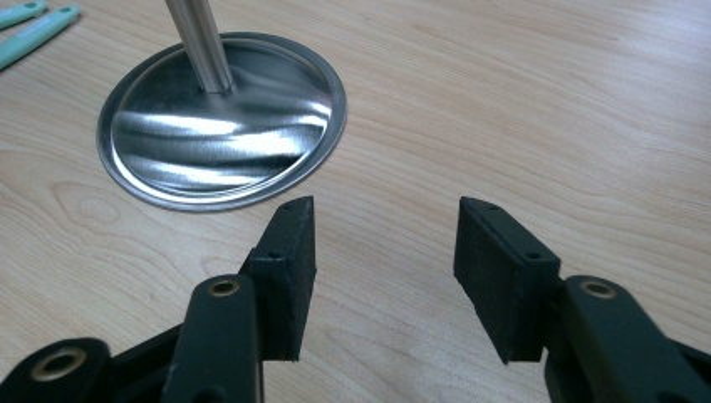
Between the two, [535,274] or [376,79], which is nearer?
[535,274]

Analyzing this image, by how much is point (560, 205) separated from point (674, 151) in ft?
0.29

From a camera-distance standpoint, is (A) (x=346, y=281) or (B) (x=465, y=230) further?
(A) (x=346, y=281)

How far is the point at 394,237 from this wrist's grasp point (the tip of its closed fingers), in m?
0.07

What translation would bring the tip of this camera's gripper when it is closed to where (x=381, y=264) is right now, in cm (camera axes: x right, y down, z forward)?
(0.4, 2.4, 6.2)

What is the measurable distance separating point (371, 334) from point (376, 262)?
0.109 feet

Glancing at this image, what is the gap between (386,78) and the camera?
24.2 cm

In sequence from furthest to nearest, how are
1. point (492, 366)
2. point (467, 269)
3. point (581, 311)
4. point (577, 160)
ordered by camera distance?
1. point (577, 160)
2. point (492, 366)
3. point (467, 269)
4. point (581, 311)

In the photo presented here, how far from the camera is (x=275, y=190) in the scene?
19.2cm

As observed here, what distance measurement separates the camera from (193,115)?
0.682 feet

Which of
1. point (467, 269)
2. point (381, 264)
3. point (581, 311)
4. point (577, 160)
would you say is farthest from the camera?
point (577, 160)

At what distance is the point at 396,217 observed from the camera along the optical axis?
188mm

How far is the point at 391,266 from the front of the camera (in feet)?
0.57

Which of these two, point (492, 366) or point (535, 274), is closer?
point (535, 274)

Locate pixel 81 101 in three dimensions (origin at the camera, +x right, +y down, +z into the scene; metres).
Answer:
(-0.171, -0.062, 0.226)

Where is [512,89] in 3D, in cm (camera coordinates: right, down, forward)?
(10.4, -7.3, 23.9)

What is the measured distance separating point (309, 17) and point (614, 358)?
286 millimetres

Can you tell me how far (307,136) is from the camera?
0.21 m

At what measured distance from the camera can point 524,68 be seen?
25.1 centimetres

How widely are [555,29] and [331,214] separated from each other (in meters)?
0.23

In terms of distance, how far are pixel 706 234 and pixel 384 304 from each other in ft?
0.56

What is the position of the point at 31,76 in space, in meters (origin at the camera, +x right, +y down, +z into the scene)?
(-0.212, -0.082, 0.237)

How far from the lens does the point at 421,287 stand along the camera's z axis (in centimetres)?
16.9

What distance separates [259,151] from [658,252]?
21.2 cm

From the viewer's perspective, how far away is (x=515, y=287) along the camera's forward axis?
0.07 m

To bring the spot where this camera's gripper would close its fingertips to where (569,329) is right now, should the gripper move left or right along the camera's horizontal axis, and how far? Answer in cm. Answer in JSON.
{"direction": "right", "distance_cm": 2.9}

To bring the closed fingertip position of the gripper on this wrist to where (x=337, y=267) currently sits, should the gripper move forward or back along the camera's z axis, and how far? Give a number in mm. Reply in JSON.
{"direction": "forward", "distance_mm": 60}
